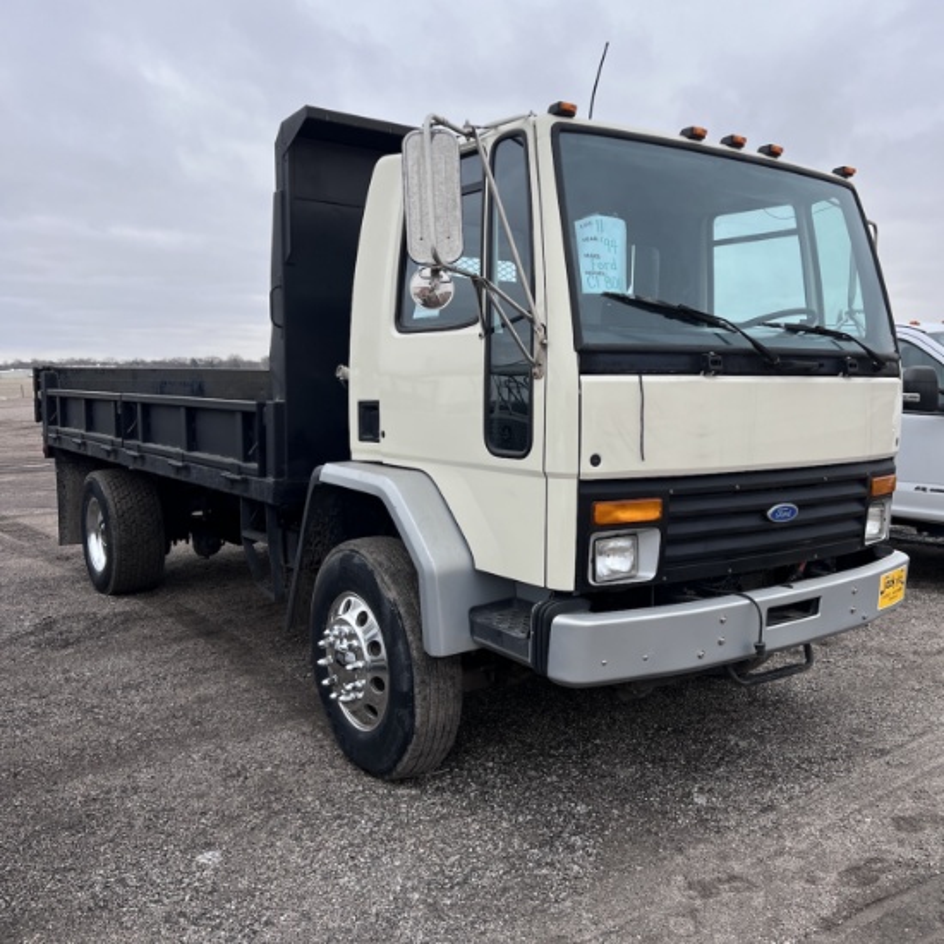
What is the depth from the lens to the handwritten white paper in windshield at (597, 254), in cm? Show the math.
Edge pixels: (595, 214), (600, 294)
Real size across the view ≈ 26.9 cm
Apparent size = √((600 - 595)² + (294 - 214)²) = 80 px
Focal length ≈ 920 px
Depth = focal length × real size / apparent size = 920 × 26.9 / 80 = 309.4 cm
